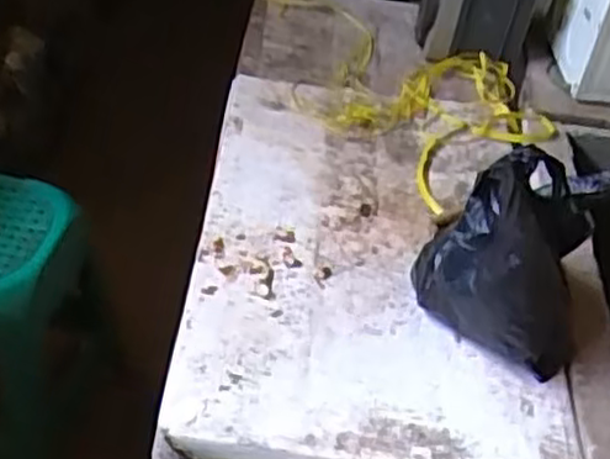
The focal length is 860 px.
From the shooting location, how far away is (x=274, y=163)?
4.803ft

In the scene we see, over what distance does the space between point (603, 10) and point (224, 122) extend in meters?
0.762

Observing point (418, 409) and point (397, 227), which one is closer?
point (418, 409)

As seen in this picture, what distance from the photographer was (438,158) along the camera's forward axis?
59.88 inches

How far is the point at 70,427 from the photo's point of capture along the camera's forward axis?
182.1 centimetres

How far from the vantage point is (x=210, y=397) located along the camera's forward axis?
108.3 centimetres

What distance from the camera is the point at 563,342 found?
47.29 inches

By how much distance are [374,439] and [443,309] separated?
23.5cm

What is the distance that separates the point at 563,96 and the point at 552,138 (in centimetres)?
18.5

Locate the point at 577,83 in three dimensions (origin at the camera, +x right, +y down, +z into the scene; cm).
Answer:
(55.4, -29.7, 176.9)

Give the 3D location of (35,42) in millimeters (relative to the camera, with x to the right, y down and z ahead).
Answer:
(-665, -460, 2120)

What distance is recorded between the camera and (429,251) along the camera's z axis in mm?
1249

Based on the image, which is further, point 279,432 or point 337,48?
point 337,48

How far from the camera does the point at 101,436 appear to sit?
1.824 metres

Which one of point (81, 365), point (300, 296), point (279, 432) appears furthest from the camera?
point (81, 365)

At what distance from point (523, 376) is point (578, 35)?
34.31 inches

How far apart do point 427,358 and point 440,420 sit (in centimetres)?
9.8

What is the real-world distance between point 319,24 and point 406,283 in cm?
75.4

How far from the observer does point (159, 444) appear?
41.19 inches

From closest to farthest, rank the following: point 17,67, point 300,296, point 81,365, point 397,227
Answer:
point 300,296
point 397,227
point 81,365
point 17,67

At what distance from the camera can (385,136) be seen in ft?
5.173

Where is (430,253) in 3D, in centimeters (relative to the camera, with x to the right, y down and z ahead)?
(18.1, 3.5, 124.1)

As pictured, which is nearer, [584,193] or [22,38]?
[584,193]
